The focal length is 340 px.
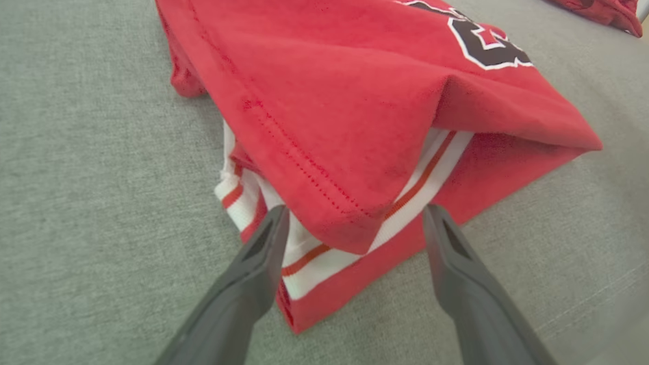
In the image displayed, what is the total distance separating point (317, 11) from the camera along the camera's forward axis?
0.176 meters

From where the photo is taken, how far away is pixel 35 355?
3.94 inches

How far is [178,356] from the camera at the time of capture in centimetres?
6.2

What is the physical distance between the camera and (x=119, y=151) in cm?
14.4

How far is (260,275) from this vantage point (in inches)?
3.26

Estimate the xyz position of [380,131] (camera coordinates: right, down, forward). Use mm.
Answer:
(20, -18, 118)

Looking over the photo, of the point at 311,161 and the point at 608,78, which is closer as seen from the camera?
the point at 311,161

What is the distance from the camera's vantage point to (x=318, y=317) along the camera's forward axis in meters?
0.117

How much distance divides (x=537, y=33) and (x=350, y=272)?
0.330 m

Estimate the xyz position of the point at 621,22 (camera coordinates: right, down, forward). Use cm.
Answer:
(39.0, -21.2, 40.3)

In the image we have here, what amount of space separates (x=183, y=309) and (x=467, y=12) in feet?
1.105

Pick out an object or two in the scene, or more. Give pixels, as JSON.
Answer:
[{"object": "folded red jersey", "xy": [352, 103]}]

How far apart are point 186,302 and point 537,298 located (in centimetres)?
15.3

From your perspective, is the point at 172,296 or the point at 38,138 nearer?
the point at 172,296

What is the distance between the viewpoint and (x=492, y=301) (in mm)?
67

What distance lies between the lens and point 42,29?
0.187 meters

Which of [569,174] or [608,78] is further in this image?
[608,78]

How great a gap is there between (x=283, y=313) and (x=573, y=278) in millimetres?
147
